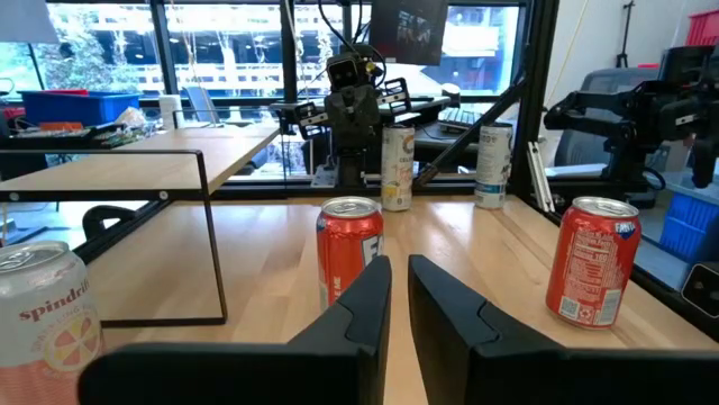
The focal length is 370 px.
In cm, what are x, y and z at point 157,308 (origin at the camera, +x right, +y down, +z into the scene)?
(-22.4, 11.2, 39.4)

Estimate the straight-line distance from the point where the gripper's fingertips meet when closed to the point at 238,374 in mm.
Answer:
77

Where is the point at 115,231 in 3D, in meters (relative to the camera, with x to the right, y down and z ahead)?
(-0.389, 0.039, 0.565)

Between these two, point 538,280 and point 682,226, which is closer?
point 538,280

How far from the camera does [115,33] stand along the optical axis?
297.2cm

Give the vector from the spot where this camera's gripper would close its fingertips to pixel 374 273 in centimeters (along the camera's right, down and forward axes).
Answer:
(-0.7, -0.2, -1.9)

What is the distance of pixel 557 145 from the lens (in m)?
1.855

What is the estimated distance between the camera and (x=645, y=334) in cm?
35.5

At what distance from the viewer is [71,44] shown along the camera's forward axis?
2.942 meters

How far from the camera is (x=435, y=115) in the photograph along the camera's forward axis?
1351 mm

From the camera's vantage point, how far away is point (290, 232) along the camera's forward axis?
1.938 feet

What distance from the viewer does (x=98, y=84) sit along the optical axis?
305.9 cm

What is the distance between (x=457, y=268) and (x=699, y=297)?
0.248 m

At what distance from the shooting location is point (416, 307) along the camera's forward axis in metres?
0.092

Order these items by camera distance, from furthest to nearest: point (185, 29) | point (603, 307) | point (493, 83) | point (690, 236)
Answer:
point (493, 83), point (185, 29), point (690, 236), point (603, 307)

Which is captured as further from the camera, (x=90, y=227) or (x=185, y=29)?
(x=185, y=29)

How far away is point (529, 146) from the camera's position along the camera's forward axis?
73.0 cm

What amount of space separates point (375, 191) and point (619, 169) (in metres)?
0.534

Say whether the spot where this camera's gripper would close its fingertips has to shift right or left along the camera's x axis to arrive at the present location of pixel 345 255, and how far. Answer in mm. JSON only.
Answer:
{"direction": "left", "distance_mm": 25}

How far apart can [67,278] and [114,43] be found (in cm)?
360.0

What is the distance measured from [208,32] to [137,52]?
0.619 metres

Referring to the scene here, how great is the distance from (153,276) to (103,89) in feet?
11.289

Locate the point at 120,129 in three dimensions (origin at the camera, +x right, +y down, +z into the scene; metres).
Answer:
(-1.432, -0.451, 2.130)

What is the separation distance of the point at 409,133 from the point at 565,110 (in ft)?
1.422

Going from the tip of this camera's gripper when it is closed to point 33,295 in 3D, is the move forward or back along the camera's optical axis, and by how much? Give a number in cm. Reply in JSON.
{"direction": "forward", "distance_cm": 12.7}

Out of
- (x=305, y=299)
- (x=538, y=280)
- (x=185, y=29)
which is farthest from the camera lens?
(x=185, y=29)

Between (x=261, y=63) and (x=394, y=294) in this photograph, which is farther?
(x=261, y=63)
